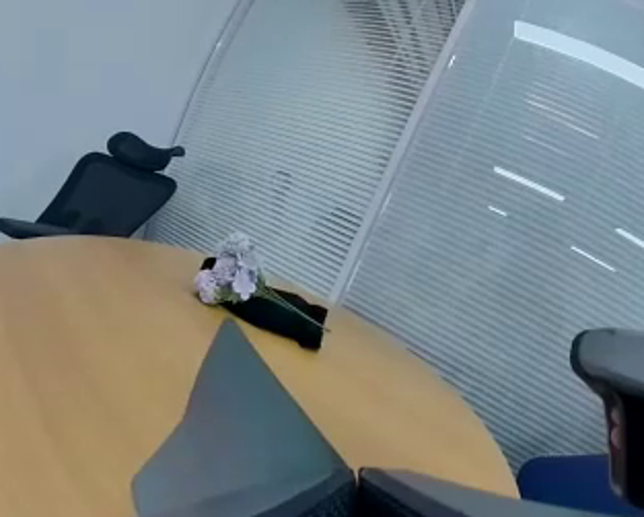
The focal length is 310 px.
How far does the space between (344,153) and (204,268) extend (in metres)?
0.653

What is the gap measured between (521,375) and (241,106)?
4.811 ft

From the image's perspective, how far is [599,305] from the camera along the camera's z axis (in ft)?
2.140

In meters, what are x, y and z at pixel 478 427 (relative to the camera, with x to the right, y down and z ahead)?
(0.312, 0.331, 0.508)

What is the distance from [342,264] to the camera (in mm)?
1013

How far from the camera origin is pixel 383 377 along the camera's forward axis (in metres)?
0.577

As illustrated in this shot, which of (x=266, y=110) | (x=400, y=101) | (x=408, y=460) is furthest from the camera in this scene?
(x=266, y=110)

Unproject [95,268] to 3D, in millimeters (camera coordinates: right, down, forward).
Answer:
(-424, 5, 525)

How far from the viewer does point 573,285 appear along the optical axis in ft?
2.283

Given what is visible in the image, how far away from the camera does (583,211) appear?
2.304 ft

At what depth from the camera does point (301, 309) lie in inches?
28.32

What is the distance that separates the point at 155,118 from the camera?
140.8 centimetres

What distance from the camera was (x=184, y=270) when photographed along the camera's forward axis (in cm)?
71.5

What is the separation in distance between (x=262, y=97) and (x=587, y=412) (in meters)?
1.611

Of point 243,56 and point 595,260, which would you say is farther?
point 243,56

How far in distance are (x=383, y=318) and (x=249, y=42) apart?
1383 mm

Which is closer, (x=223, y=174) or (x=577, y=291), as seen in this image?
(x=577, y=291)

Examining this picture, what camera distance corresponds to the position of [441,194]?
2.943 feet

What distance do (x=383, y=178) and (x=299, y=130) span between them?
0.402 meters

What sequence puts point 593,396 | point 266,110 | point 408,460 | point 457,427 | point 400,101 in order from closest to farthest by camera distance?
1. point 408,460
2. point 457,427
3. point 593,396
4. point 400,101
5. point 266,110

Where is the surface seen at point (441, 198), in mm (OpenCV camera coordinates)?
(352, -187, 896)

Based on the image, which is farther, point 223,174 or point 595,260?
point 223,174

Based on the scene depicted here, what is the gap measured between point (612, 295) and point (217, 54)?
1.869 metres
